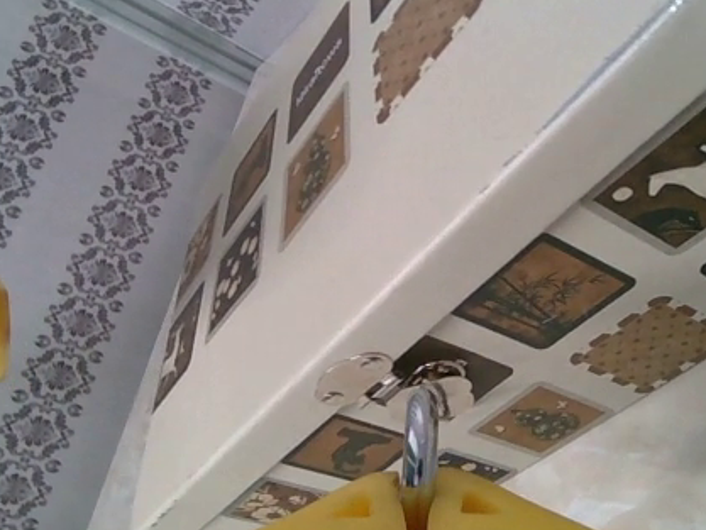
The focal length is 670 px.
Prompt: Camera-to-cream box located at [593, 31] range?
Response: 0.096 metres

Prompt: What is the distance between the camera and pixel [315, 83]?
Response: 0.217 metres

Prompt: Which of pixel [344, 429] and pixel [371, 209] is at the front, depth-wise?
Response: pixel [371, 209]

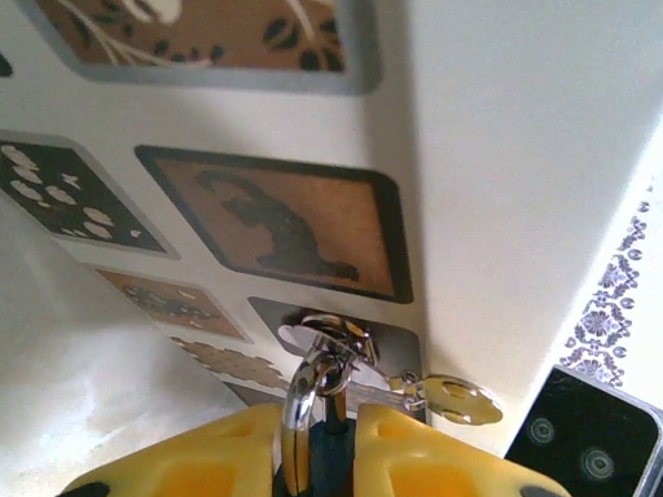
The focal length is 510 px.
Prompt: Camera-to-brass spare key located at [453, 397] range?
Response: 0.086 metres

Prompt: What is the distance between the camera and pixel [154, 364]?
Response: 0.126 metres

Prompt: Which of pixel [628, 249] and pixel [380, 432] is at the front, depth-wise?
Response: pixel [380, 432]

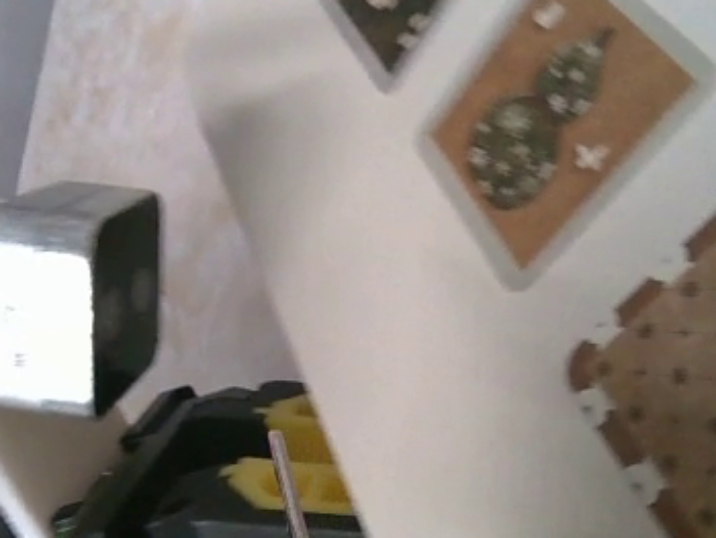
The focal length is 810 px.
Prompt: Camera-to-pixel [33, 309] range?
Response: 0.151 metres

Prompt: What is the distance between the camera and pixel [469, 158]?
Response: 0.131 metres

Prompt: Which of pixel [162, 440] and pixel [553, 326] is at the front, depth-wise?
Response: pixel [553, 326]

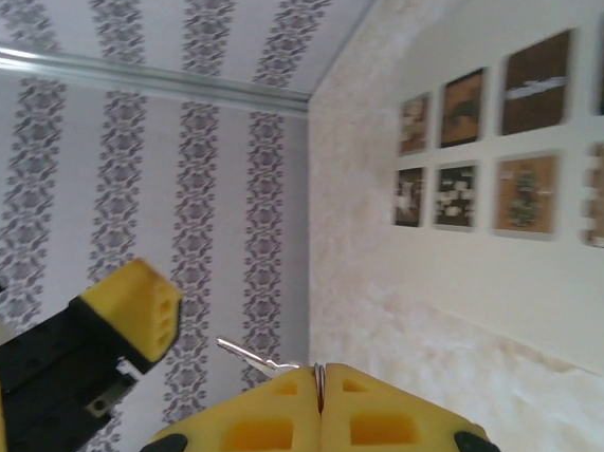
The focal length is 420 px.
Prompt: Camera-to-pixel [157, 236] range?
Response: 0.759 metres

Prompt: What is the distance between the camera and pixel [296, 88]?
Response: 0.845 metres

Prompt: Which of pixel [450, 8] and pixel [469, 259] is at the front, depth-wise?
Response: pixel [469, 259]

